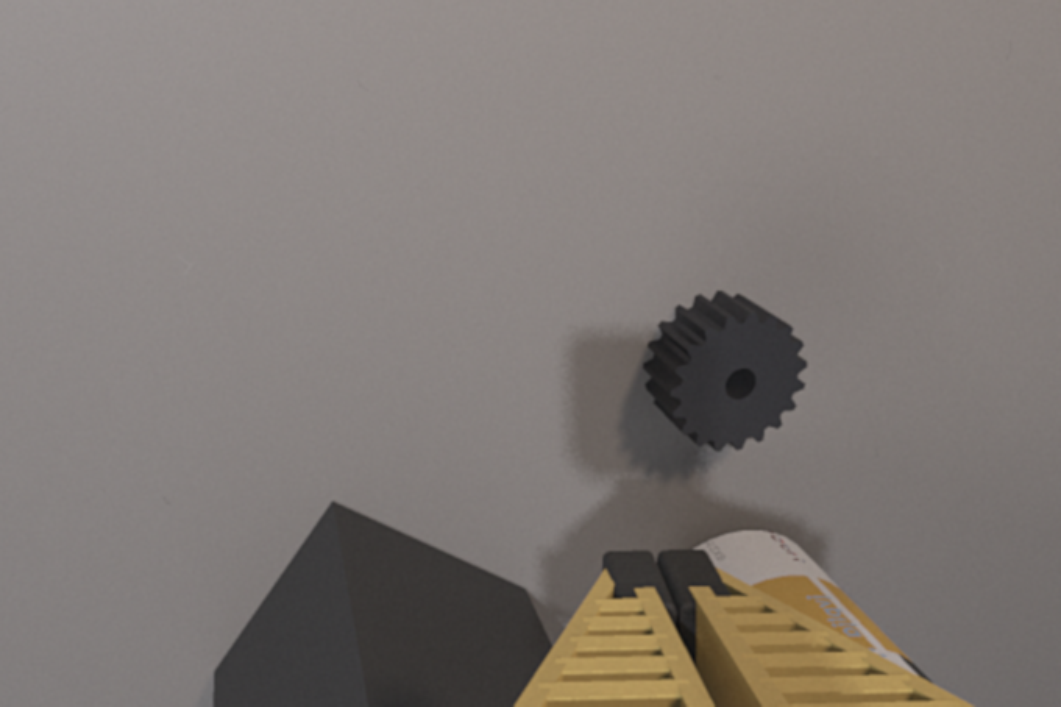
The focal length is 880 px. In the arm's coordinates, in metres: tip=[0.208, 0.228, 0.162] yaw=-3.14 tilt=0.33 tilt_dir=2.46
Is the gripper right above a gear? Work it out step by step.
Gear: pixel (706, 365)
Spot straight below the gripper: (467, 312)
Offset right in the image ≈ 0.069 m
Offset up in the image ≈ -0.017 m
Image right, in the arm's axes = (cos(yaw), sin(yaw)) = (cos(-3.14), sin(-3.14)) = (-1.000, -0.002)
Image up, in the arm's axes = (-sin(yaw), cos(yaw)) = (0.002, -1.000)
Move = offset right · image right + offset up · image up = 0.069 · (-1.000, -0.002) + (-0.017) · (0.002, -1.000) = (-0.069, 0.017) m
Goal = tip + move = (0.208, 0.228) + (-0.069, 0.017) = (0.139, 0.245) m
Length of the move = √((-0.069)² + 0.017²) = 0.071 m
Lined up (within 0.02 m)? 0.071 ≥ 0.02, so no
